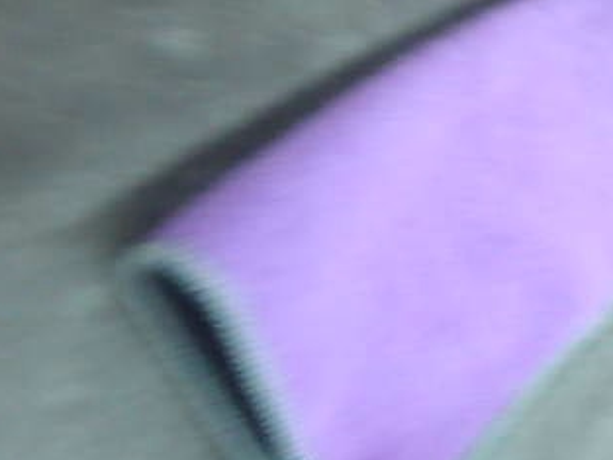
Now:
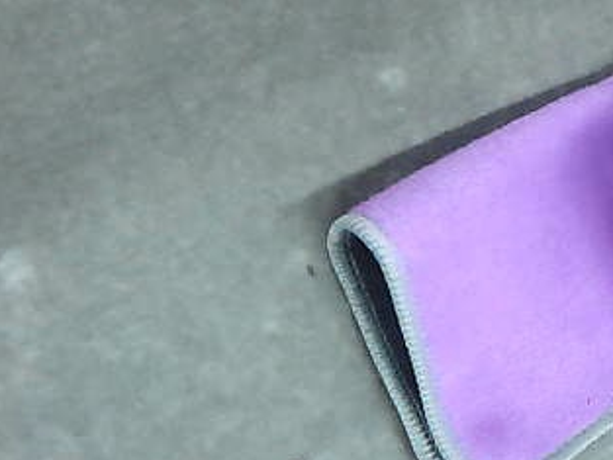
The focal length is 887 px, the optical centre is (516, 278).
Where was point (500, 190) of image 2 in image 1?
[353, 182]
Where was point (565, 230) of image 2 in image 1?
[430, 219]
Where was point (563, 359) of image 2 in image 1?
[439, 371]
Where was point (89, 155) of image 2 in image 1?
out of view
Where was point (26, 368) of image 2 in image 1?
out of view
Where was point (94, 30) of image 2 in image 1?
out of view
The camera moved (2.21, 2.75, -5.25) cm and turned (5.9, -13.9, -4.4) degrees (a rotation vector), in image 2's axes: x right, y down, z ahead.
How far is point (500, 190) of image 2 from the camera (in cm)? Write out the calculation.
In image 1: (353, 182)
Lens distortion: small
With the camera's turn undone = (353, 182) rotated by (-5.9, 13.9, 4.4) degrees = (575, 271)
Shift in y = 271 - 190 = 81 px
Pixels from centre = 271 - 278 = -7 px
Depth = (focal length * move down - pixels from centre * move ahead) / shift = (887 * 2.75 - (-7) * (-5.25)) / 81 = (2439.25 - 36.75) / 81 = 2402.5 / 81 = 29.7 cm
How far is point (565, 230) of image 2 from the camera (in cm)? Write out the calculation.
In image 1: (430, 219)
Lens distortion: small
With the camera's turn undone = (430, 219) rotated by (-5.9, 13.9, 4.4) degrees = (648, 313)
Shift in x = 648 - 565 = 83 px
Pixels from centre = 648 - 516 = 132 px
Depth = (focal length * move right - pixels from centre * move ahead) / shift = (887 * 2.21 - 132 * (-5.25)) / 83 = (1960.27 - (-693)) / 83 = 2653.27 / 83 = 32.0 cm
